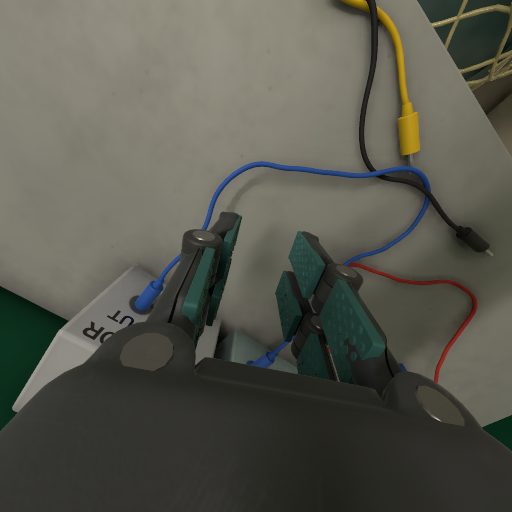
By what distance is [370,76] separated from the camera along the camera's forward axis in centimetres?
15.7

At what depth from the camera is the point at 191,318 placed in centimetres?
5.2

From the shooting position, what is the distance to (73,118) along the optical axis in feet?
0.57

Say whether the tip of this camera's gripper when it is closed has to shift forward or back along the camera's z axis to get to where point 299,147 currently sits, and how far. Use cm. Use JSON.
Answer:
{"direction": "forward", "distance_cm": 5.4}

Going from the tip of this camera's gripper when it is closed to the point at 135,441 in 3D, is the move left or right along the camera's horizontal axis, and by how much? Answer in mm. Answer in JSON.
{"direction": "left", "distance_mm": 16}

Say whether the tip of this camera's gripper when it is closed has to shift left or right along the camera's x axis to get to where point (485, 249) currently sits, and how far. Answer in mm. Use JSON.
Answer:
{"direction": "right", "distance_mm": 221}

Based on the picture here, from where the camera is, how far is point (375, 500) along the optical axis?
0.082 feet

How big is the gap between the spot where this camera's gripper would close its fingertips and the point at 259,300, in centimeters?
13.1

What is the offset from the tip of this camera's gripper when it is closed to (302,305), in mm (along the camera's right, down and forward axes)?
(23, 18, -13)

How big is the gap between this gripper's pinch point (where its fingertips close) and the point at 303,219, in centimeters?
10.2

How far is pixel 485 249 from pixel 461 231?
3.2 cm

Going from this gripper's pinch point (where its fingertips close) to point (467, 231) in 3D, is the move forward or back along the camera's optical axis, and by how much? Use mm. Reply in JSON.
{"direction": "forward", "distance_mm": 74}

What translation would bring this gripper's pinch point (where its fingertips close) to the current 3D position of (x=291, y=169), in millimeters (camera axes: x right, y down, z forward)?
(26, -77, 40)

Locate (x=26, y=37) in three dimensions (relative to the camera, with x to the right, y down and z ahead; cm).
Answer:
(-16.6, -15.8, 15.4)

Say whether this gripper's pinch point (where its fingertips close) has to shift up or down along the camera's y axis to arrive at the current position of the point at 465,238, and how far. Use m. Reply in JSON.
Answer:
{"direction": "up", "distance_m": 0.025}

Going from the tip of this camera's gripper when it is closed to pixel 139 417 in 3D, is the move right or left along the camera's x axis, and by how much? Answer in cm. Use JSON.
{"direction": "left", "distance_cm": 1.7}

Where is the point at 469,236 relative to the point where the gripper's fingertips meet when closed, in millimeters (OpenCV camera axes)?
(199, -27, 73)

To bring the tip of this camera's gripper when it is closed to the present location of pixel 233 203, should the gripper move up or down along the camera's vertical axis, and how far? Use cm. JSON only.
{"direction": "up", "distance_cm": 5.9}
